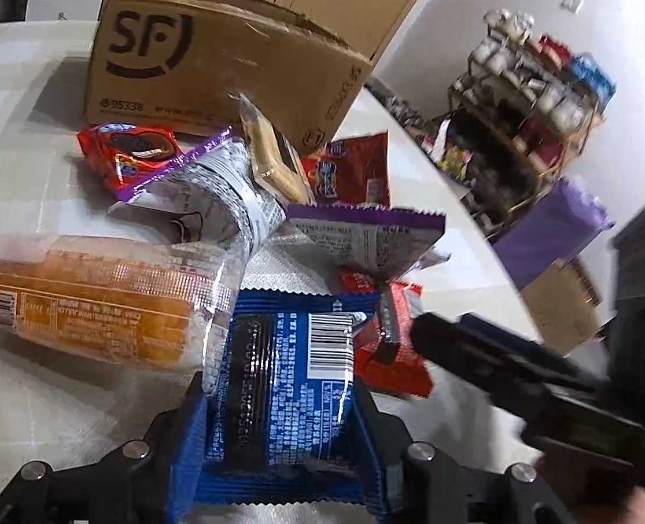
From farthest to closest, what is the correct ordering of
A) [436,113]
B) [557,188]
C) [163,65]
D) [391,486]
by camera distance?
[436,113] > [557,188] > [163,65] > [391,486]

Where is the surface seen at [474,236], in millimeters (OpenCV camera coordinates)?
(209, -38, 456)

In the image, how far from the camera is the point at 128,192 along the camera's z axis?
0.165 meters

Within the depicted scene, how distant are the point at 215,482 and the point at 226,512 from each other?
5.0 centimetres

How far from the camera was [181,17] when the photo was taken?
18.5 cm

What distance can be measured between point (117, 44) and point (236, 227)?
0.535 feet

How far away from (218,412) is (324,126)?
0.268 meters

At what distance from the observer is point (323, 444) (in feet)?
0.313

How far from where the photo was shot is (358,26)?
6.701 ft

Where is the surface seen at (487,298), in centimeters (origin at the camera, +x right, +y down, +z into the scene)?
(18.9, 3.7, 37.1)

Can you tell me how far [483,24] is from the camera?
1.607 meters

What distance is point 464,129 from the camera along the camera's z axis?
168.8 centimetres

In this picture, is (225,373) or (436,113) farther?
(436,113)

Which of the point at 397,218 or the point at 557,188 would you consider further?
the point at 557,188

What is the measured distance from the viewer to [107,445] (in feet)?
0.365

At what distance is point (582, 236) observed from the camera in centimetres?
117.6

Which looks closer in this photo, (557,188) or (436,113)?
(557,188)

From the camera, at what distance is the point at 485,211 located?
1602mm

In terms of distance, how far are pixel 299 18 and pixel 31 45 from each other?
32.5 cm

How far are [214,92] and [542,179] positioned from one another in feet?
5.138

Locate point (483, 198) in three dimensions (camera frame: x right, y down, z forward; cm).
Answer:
(79.0, -31.8, 159.2)

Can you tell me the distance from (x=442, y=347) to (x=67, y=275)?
0.516 ft

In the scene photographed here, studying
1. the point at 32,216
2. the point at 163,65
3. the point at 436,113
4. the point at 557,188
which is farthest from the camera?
the point at 436,113
